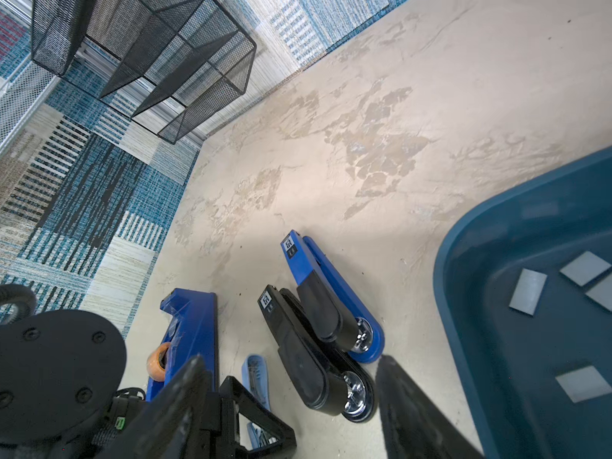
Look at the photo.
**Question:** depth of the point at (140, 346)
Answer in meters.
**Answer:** roughly 0.52 m

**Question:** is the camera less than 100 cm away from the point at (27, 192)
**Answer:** yep

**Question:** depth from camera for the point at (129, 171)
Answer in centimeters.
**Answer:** roughly 68 cm

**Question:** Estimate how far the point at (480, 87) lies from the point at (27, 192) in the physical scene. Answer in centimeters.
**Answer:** roughly 83 cm

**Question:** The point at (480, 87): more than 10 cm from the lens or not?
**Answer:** yep

